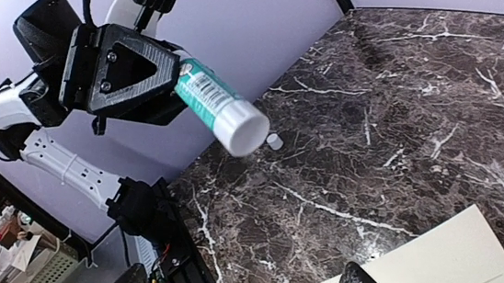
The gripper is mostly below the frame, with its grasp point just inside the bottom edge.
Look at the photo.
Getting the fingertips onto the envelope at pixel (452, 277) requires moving 8.7 inches to the right, 6.8 inches down and 3.7 inches forward.
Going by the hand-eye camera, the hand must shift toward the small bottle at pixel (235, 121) up.
